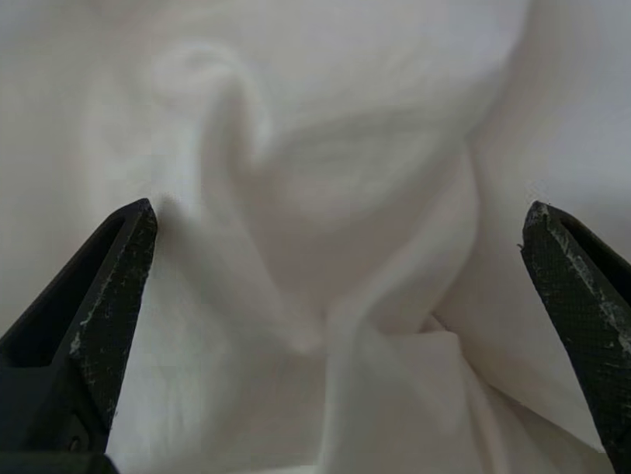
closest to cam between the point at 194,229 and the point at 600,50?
the point at 194,229
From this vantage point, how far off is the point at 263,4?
approximately 133 millimeters
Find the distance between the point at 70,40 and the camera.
approximately 143 millimeters
